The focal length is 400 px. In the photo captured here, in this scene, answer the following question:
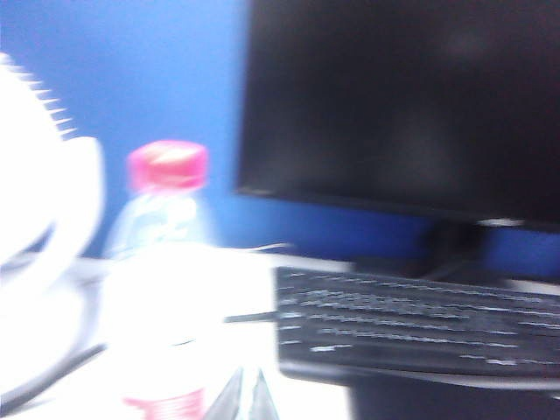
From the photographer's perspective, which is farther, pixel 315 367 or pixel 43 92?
pixel 43 92

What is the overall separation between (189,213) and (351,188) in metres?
0.246

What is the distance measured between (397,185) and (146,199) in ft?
0.956

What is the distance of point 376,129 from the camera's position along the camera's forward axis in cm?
39.5

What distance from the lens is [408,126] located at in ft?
1.297

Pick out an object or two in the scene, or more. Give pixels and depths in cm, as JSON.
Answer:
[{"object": "pink cap", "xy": [169, 166], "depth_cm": 19.1}]

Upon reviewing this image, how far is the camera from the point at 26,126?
32.1 cm

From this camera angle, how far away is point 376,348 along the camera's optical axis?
0.385 m

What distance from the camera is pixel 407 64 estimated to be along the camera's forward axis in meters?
0.370

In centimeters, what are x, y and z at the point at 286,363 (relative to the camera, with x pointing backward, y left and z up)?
(-36.3, 0.1, -13.9)

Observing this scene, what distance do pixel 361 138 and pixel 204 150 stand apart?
22.2 cm

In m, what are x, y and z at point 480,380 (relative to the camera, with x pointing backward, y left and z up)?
(-0.375, -0.181, -0.159)

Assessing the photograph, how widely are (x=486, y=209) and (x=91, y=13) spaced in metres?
0.492

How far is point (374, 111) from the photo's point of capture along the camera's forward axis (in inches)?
15.24

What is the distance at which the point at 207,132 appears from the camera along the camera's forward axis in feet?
1.677

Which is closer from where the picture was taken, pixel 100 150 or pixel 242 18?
pixel 242 18

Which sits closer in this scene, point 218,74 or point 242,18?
point 242,18

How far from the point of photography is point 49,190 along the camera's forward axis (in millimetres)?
349
